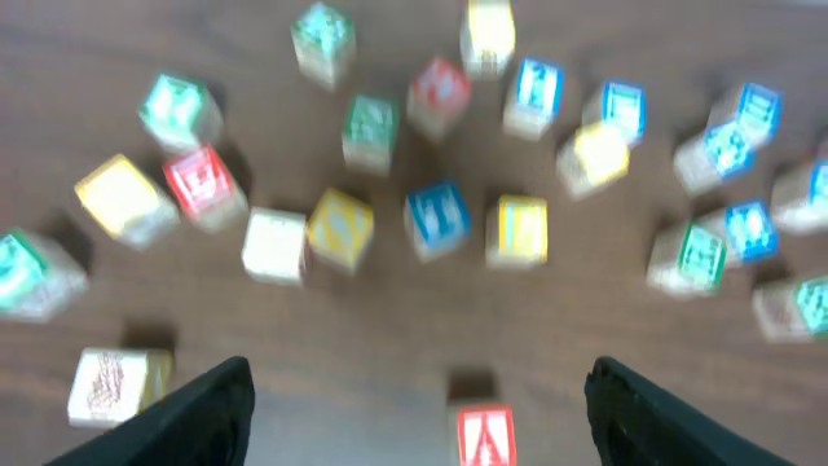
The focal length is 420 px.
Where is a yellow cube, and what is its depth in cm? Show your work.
Pixel: (340, 225)
Opposite edges: (312, 215), (367, 243)
Size in the image = sqrt((367 - 312)**2 + (243 - 215)**2) = 62 px
True size ~ 3.5 cm
Distance = focal length * true size / size in the image = 420 * 3.5 / 62 = 23.7 cm
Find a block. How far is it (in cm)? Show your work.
Pixel: (133, 211)
Opposite edges: (103, 227), (150, 180)
Size in the image = sqrt((150 - 103)**2 + (227 - 180)**2) = 66 px
True size ~ 3.4 cm
Distance = focal length * true size / size in the image = 420 * 3.4 / 66 = 21.6 cm
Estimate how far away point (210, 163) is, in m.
0.234
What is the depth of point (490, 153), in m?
0.294
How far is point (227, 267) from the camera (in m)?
0.251
